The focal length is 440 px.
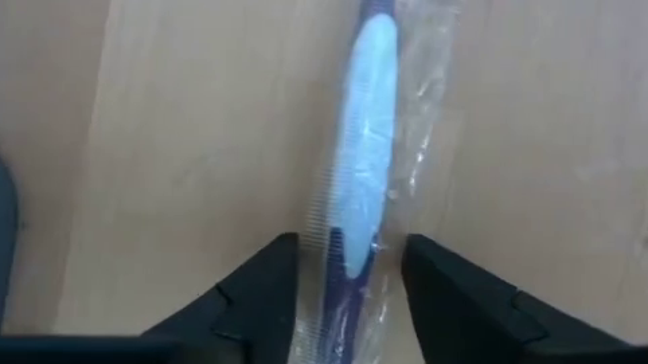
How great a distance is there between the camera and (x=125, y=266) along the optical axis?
0.347 feet

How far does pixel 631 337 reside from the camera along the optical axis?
102 mm

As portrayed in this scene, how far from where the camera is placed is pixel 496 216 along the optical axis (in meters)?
0.101

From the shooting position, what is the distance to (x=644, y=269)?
0.100 m

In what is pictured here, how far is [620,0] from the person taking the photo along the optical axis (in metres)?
0.094

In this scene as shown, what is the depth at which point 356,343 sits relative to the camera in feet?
0.327

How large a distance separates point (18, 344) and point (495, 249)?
0.304 ft

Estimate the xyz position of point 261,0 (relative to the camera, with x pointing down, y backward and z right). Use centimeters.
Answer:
(-4.1, -9.8, -1.4)

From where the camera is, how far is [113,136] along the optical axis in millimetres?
103

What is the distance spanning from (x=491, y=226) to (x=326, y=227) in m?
0.038

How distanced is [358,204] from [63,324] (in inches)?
3.21

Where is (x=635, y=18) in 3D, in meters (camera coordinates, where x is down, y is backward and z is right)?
(-0.035, -0.095, 0.067)

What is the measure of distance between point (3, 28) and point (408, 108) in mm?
98

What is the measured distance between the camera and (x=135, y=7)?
0.099m

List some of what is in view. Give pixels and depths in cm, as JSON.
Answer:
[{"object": "wrapped toothbrush", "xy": [362, 132], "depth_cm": 9.1}]
